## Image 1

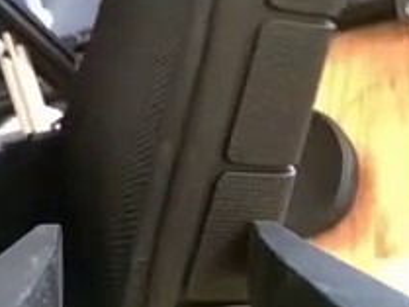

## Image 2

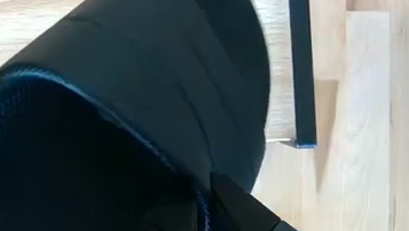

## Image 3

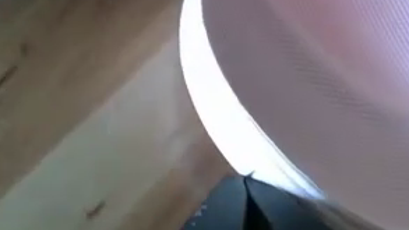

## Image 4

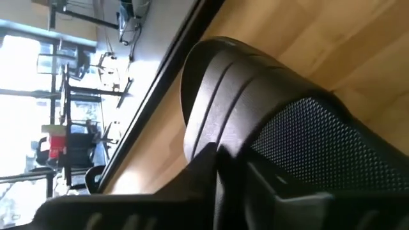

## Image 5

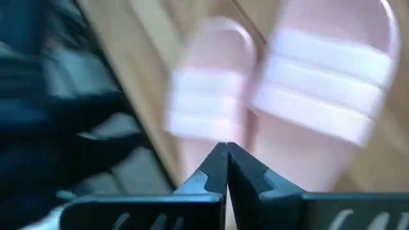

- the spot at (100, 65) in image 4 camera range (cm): 399.4
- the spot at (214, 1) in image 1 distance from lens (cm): 9.6
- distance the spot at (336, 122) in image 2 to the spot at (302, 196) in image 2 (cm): 8.9
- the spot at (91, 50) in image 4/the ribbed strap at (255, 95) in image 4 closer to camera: ribbed strap at (255, 95) in image 4
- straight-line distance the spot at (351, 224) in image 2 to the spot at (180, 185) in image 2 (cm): 37.0
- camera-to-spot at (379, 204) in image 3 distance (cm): 10.4
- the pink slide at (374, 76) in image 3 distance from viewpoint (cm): 11.9
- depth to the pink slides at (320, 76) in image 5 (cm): 17.4
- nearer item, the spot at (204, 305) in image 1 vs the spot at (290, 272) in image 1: spot at (290, 272) in image 1
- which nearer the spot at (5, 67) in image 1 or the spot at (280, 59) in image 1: spot at (280, 59) in image 1
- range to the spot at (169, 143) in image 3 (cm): 12.5
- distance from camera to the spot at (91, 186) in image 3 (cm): 11.6
